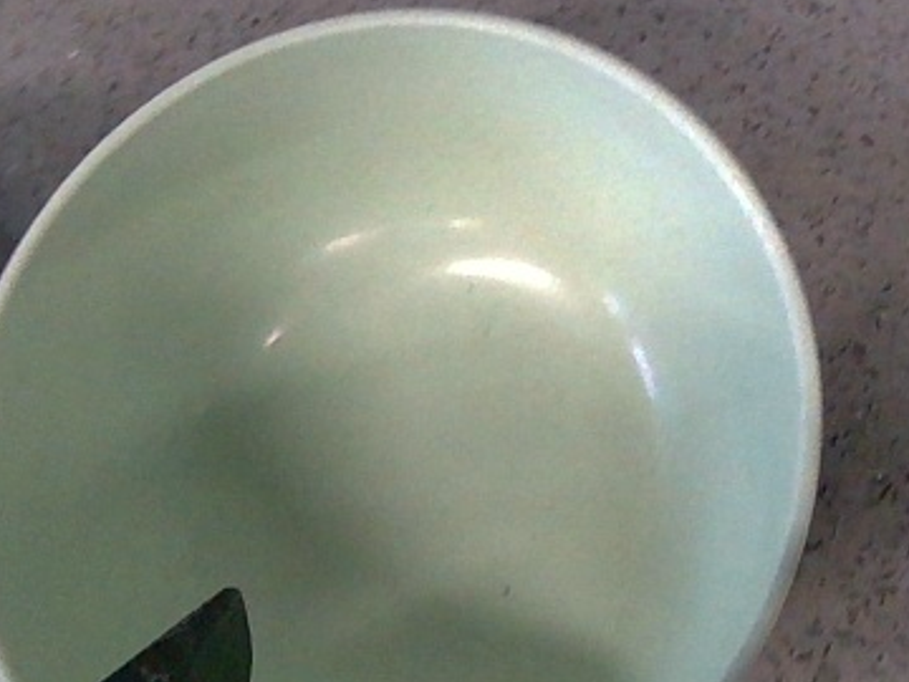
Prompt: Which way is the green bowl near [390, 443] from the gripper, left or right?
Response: left

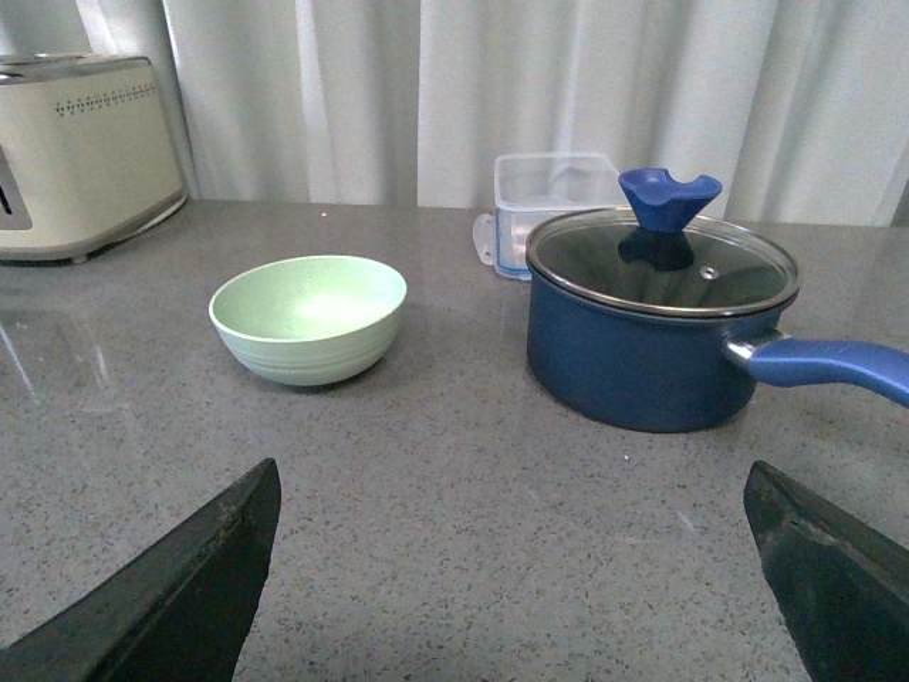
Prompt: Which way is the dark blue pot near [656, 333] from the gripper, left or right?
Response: right

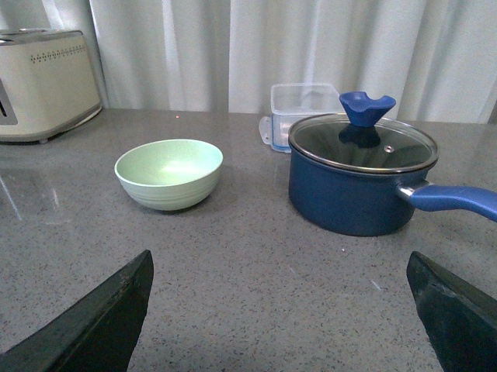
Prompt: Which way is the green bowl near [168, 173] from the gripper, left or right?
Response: left

